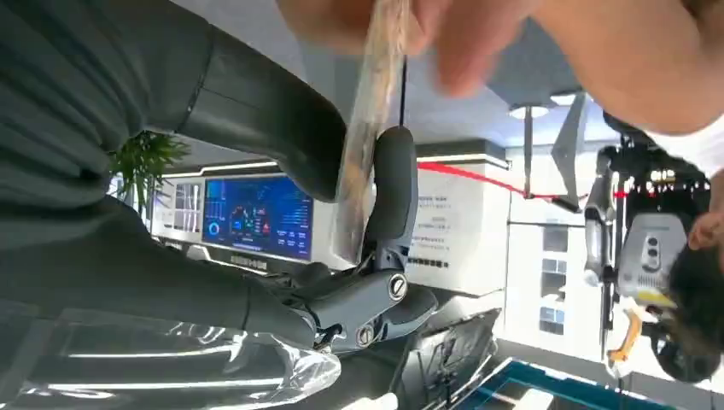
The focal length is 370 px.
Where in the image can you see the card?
(365, 137)

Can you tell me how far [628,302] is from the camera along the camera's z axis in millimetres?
1418

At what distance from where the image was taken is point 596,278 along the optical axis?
1.637 meters

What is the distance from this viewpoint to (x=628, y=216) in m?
1.468

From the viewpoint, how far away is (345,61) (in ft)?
3.463

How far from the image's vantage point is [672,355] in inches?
55.60
